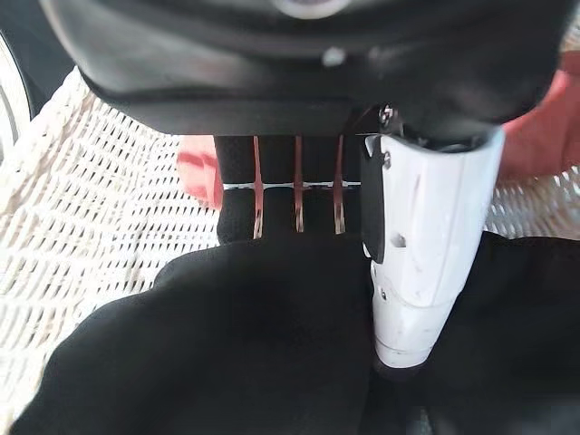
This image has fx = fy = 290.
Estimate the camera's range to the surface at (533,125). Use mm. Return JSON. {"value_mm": 210}
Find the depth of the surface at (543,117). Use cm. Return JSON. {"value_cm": 21}
